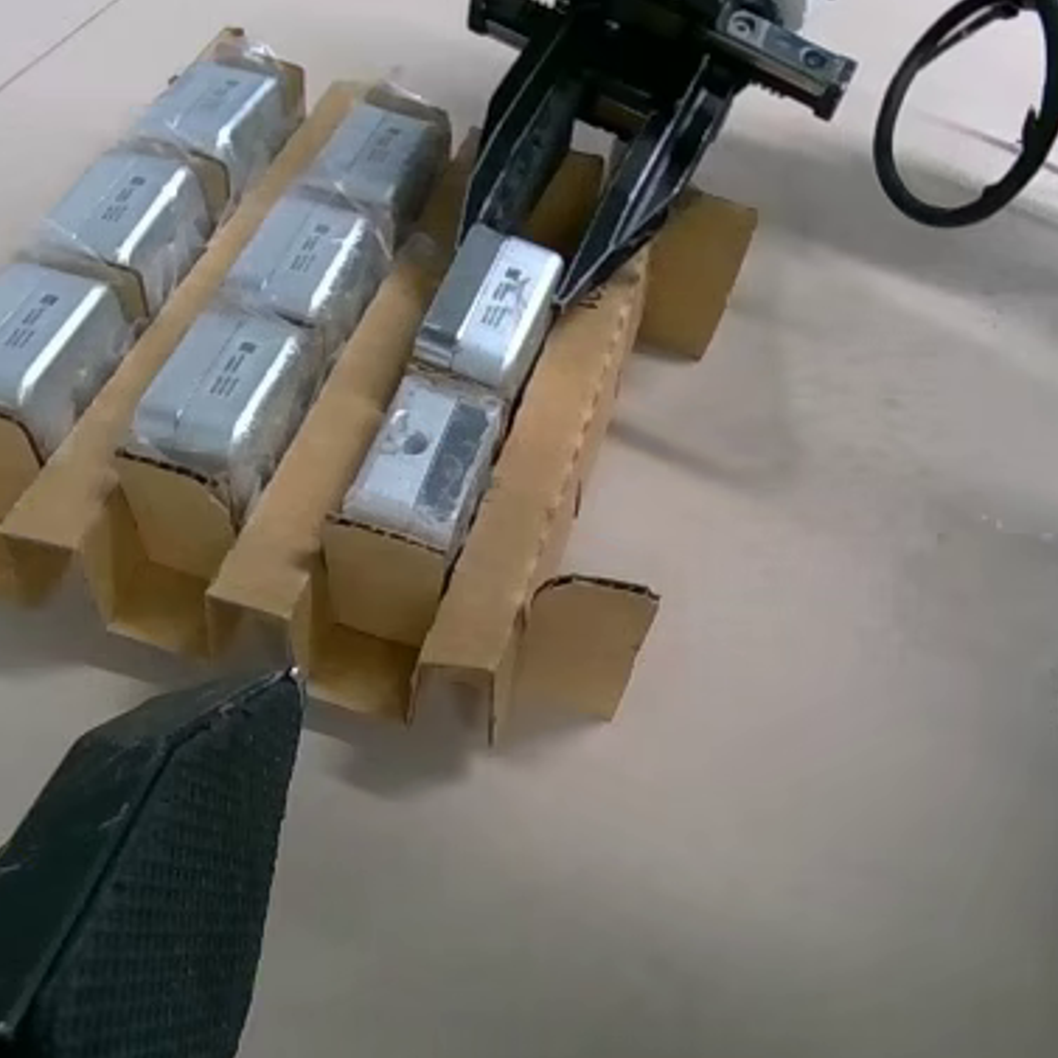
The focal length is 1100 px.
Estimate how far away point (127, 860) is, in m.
0.066
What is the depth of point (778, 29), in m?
0.267
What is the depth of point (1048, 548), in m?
0.315
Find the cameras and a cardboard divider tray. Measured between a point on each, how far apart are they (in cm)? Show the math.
Cameras: pixel (256, 301), depth ≈ 24.1 cm
Cardboard divider tray: pixel (537, 526), depth ≈ 23.5 cm
Difference in the image plane ≈ 8.0 cm
Depth difference = 24.1 - 23.5 = 0.6 cm
Distance = √(difference in the image plane² + depth difference²) = √(8.0² + 0.6²) = 8.0 cm
